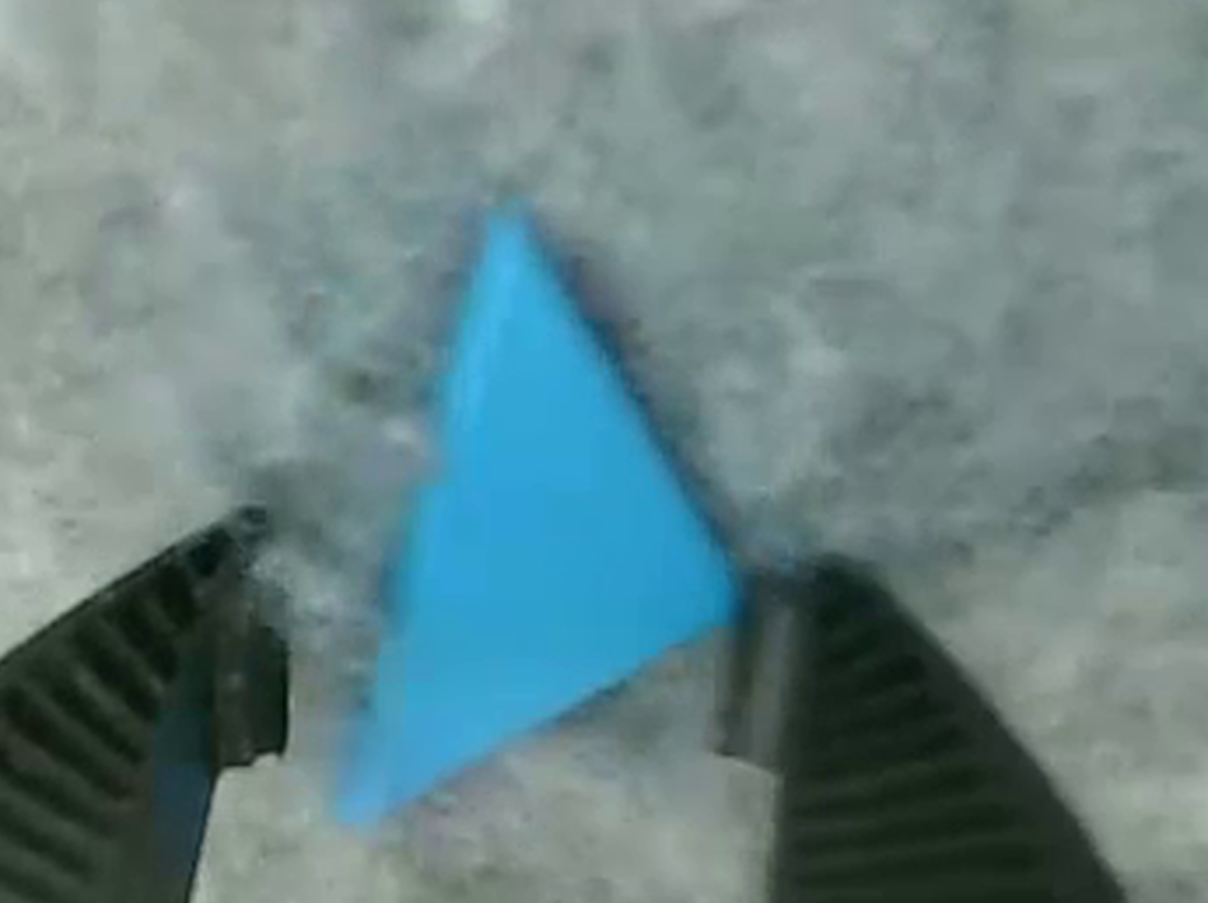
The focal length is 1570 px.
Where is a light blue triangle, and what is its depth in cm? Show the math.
Location: (526, 516)
Edge pixels: (414, 511), (733, 593)
Span in pixels = √((733 − 414)² + (593 − 511)²) = 329 px
Real span ≈ 2.5 cm
Depth = focal length × real span / span in pixels = 1570 × 2.5 / 329 = 11.9 cm
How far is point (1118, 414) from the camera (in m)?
0.11
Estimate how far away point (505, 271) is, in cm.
10.5
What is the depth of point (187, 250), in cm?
10.7
